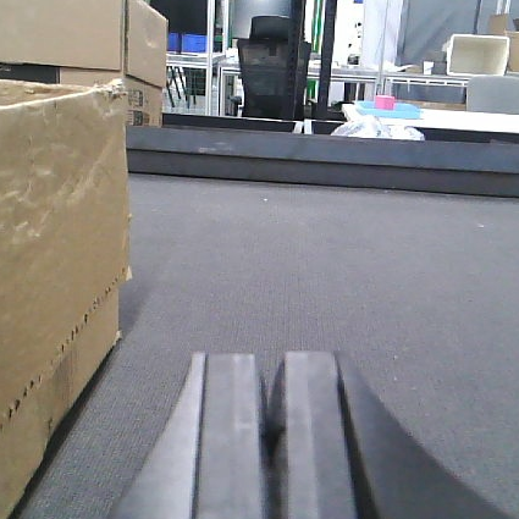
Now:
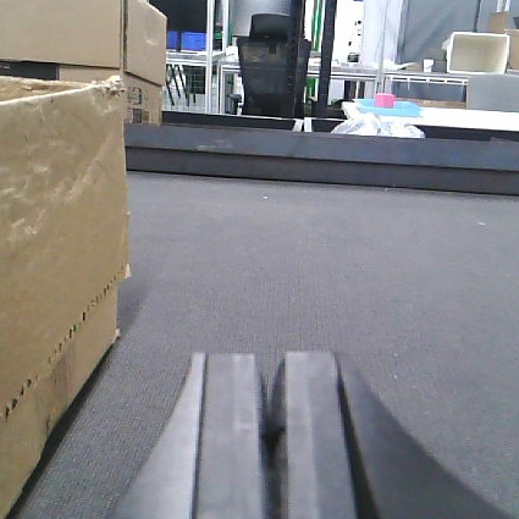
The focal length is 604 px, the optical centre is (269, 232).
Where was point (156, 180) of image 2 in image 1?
[157, 182]
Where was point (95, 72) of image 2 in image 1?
[96, 75]
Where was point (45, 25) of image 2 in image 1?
[46, 27]
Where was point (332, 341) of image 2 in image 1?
[332, 342]
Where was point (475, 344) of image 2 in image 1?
[474, 346]
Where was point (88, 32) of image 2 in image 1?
[89, 34]
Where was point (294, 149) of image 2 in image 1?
[295, 151]
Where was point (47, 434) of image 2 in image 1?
[49, 435]
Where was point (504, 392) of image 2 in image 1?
[504, 394]
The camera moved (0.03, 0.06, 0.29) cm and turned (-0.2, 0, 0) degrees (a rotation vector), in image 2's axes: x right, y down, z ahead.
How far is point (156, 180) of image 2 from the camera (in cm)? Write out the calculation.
Same point in image 1: (157, 182)
Lens distortion: small
Corrected for the turn = (157, 182) rotated by (0.2, 0, 0) degrees = (157, 180)
Shift in x = 157 - 156 = 1 px, too small to triangulate
Estimated depth: about 105.2 cm
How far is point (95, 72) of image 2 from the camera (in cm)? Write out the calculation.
Same point in image 1: (96, 75)
Lens distortion: small
Corrected for the turn = (96, 75) rotated by (0.2, 0, 0) degrees = (96, 73)
Shift in x = 96 - 95 = 1 px, too small to triangulate
Estimated depth: about 108.8 cm
